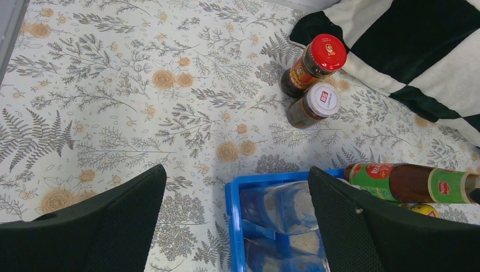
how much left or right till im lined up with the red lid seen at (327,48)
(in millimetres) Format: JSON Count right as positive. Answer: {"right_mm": 143}
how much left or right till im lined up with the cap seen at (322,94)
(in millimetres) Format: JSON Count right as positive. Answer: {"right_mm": 143}
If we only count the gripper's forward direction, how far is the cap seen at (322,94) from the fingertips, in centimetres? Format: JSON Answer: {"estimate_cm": 24.8}
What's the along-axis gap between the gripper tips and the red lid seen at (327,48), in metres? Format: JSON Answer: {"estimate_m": 0.287}
